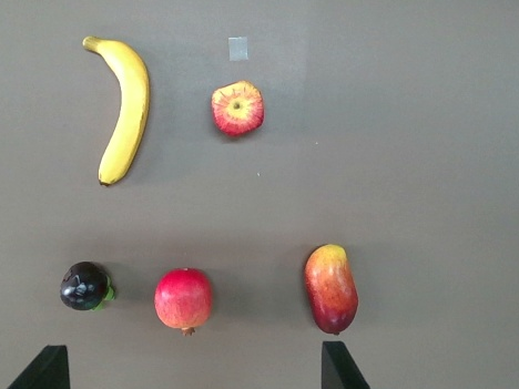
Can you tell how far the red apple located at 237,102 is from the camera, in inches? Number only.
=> 20.3
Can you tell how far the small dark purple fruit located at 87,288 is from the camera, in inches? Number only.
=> 21.5
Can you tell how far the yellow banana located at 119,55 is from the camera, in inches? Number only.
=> 21.0
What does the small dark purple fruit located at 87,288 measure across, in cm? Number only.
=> 6.3
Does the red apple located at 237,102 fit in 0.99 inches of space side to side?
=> No
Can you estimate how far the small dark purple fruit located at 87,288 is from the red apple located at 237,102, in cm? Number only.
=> 30.1
